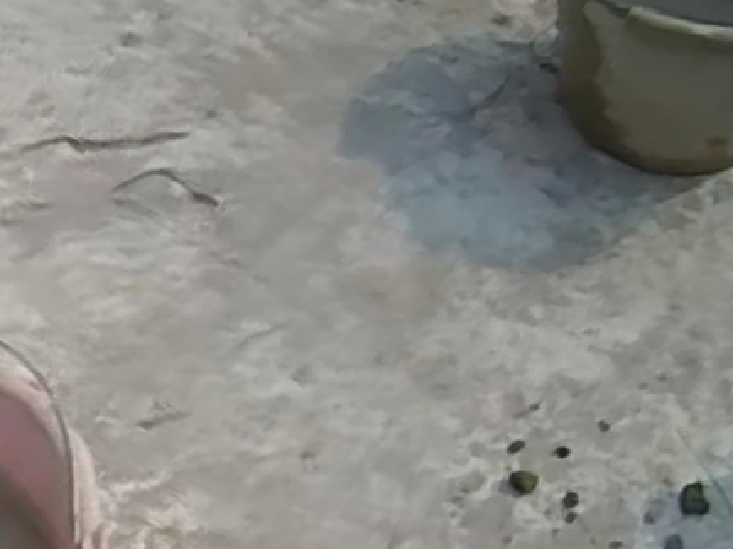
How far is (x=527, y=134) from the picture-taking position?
104.7cm

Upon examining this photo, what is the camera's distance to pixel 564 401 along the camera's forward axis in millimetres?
881

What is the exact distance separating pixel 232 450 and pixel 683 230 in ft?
1.401

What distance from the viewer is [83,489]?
65.1 centimetres

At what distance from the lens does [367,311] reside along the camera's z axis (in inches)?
36.18

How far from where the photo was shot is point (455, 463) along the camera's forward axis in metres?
0.845

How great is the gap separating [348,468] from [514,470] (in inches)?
4.70

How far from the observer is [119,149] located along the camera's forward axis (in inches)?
40.32

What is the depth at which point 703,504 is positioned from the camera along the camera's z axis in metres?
0.830

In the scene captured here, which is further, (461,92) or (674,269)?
(461,92)

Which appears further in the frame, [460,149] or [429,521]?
[460,149]

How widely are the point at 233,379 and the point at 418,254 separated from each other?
0.612ft

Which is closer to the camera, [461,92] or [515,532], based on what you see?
[515,532]

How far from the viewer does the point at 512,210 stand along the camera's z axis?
988 millimetres

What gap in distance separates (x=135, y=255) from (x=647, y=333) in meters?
0.410

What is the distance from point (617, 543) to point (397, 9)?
0.569m

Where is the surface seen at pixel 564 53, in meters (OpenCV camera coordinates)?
(0.176, -0.196, 1.037)

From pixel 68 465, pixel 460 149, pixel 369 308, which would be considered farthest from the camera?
pixel 460 149

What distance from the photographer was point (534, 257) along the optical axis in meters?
0.962

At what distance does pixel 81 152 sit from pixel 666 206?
0.507 m

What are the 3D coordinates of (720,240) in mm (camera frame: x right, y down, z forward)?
(296, -28, 983)

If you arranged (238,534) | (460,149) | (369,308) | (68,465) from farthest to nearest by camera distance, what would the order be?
1. (460,149)
2. (369,308)
3. (238,534)
4. (68,465)

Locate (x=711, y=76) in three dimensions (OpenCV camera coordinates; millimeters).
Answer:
(265, -152, 901)
